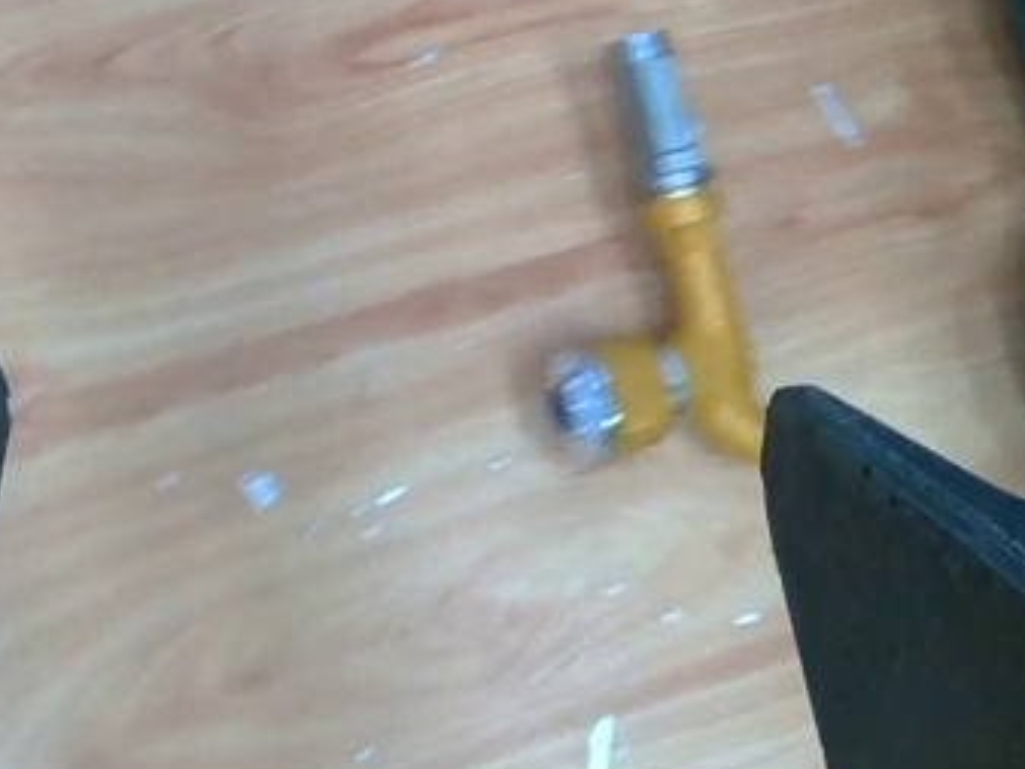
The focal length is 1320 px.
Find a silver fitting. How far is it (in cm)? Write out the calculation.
Pixel: (664, 129)
Endpoints: (650, 31), (676, 193)
Size in pixels = √((676 - 650)² + (193 - 31)²) = 164 px
Actual size ≈ 5.5 cm
Distance = focal length × actual size / size in pixels = 1320 × 5.5 / 164 = 44.3 cm
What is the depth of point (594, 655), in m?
0.42
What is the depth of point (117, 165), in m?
0.43
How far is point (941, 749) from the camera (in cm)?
10.1
